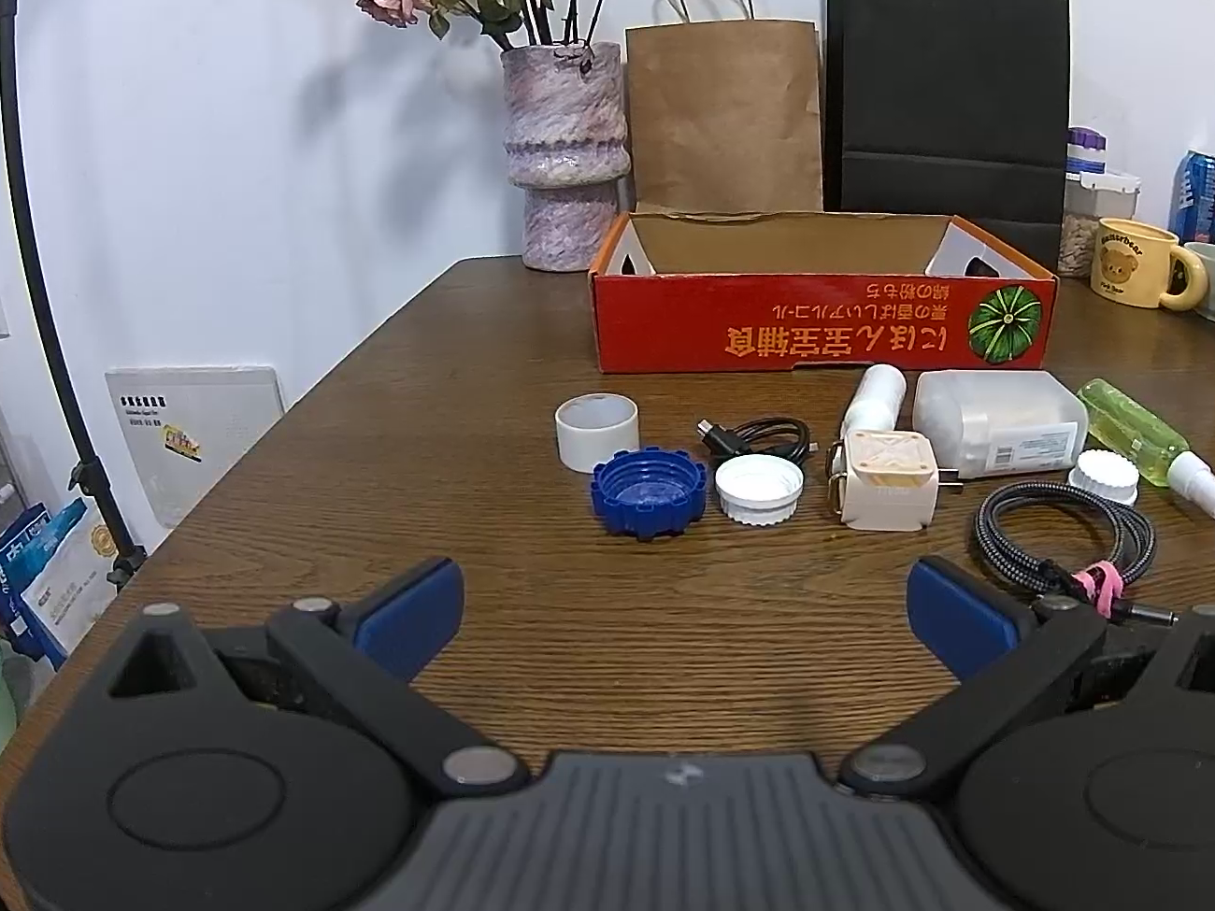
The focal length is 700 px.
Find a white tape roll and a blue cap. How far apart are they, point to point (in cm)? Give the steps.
White tape roll: at (598, 431), depth: about 35.2 cm
Blue cap: at (647, 491), depth: about 32.2 cm
Offset in the image plane: about 3.7 cm
Depth offset = 35.2 - 32.2 = 3.0 cm
Total distance = sqrt(offset in the image plane^2 + depth offset^2) = sqrt(3.7^2 + 3.0^2) = 4.8 cm
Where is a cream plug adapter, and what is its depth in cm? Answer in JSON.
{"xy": [883, 482], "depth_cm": 29.9}
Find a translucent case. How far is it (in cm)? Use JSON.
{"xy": [1000, 421], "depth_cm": 32.8}
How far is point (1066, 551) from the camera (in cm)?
28.4
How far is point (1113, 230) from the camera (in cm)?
61.4
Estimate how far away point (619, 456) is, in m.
0.34
